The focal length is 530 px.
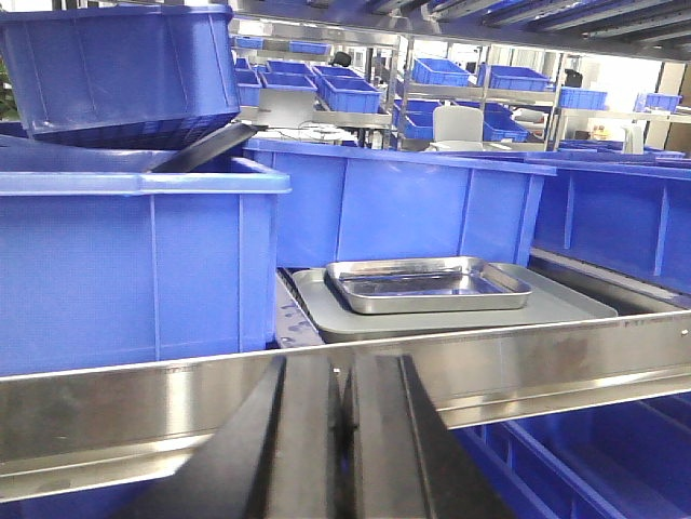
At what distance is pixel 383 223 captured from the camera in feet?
2.584

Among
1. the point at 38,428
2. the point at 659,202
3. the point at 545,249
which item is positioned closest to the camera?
the point at 38,428

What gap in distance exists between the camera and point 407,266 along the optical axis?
0.779 metres

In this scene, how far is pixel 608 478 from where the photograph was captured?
3.833 feet

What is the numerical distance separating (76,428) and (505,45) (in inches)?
53.71

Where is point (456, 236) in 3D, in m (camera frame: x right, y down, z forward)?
(0.192, 0.001, 0.831)

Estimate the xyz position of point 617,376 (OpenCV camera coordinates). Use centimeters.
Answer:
(30.8, 15.4, 58.3)

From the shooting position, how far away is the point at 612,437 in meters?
1.251

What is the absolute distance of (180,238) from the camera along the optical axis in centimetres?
42.3

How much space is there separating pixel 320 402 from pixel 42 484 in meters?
0.390

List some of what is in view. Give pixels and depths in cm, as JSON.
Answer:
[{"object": "rack beam", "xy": [518, 362], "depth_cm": 53.3}, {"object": "grey tray", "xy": [561, 307], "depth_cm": 67.6}, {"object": "silver tray", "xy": [429, 283], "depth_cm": 73.0}]

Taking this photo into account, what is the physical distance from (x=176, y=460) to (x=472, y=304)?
0.368 meters

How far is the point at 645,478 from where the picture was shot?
1.159 m

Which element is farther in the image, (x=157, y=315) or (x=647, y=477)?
(x=647, y=477)

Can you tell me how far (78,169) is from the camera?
2.467ft

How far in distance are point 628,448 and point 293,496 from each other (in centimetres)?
139.1

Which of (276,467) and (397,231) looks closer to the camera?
(276,467)

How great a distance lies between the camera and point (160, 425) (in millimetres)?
419
